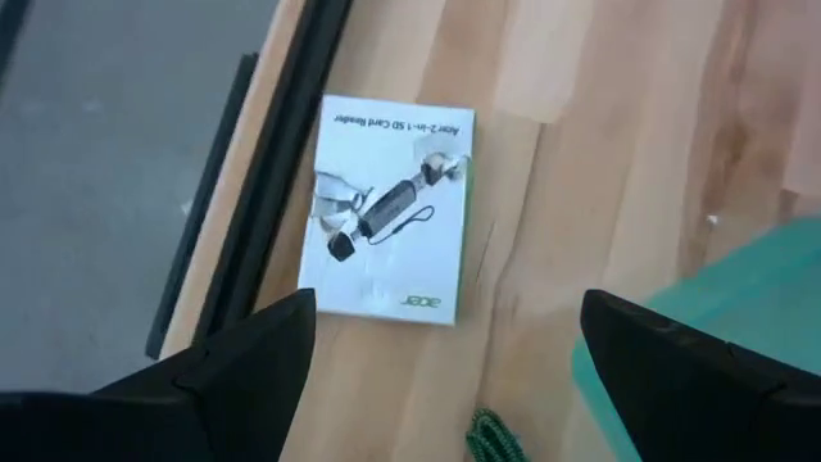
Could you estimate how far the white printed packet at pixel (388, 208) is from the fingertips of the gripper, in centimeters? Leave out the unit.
11.3

